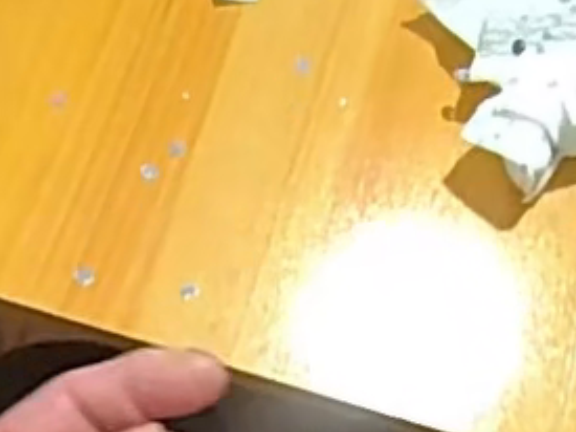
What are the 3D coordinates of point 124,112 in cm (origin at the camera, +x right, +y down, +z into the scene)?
(-5.7, -3.6, 41.5)

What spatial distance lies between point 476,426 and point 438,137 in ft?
0.333

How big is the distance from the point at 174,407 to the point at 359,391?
0.255 ft

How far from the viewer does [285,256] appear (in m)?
0.397

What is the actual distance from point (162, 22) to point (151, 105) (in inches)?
1.38

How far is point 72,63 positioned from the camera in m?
0.422

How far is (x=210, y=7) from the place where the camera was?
43.4cm

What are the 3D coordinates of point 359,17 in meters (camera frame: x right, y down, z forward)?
(0.026, -0.073, 0.439)

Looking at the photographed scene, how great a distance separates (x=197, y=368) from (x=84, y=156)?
108mm

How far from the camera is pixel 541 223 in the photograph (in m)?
0.407

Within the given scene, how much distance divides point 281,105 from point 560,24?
0.100 m

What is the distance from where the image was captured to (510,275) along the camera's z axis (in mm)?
399

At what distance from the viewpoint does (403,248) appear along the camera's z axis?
0.402 metres

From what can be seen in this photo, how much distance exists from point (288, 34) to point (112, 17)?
0.064 meters

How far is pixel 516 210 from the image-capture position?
0.404 meters

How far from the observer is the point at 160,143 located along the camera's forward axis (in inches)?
16.14

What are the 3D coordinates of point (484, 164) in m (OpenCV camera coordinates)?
(0.067, -0.018, 0.411)

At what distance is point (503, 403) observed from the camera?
14.95 inches
